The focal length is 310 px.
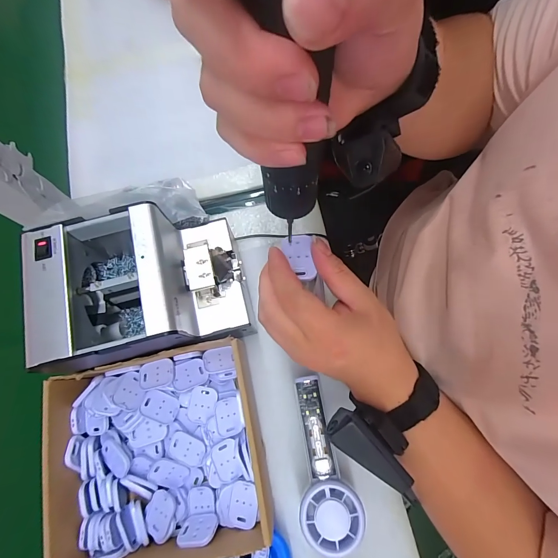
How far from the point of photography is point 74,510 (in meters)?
0.319

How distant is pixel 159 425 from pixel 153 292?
16.6 cm

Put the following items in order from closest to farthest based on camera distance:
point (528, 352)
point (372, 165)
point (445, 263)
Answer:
point (372, 165) < point (528, 352) < point (445, 263)

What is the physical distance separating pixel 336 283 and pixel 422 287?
0.401 ft

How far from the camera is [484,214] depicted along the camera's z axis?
247mm

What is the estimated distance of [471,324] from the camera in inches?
10.15

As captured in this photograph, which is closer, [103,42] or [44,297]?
[44,297]

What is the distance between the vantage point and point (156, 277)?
269 mm

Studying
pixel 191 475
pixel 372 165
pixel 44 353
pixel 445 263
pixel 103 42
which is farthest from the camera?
pixel 103 42

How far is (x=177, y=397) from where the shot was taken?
0.354 m

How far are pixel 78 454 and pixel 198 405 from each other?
126 mm

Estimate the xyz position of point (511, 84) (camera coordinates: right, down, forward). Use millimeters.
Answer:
(181, -152, 246)

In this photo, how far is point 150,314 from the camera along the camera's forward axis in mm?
260

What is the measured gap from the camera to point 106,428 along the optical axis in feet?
1.117

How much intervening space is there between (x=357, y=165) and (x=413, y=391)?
18.3 cm

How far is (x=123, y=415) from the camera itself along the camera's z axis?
336mm

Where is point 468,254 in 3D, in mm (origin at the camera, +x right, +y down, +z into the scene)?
(159, -21, 265)

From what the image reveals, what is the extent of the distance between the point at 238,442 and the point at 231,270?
0.599 ft

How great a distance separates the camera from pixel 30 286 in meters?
0.267

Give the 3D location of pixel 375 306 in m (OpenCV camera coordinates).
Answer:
(0.075, 0.022, 0.244)

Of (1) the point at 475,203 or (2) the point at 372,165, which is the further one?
(1) the point at 475,203

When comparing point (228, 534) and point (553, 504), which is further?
point (228, 534)

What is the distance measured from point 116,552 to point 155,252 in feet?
0.959
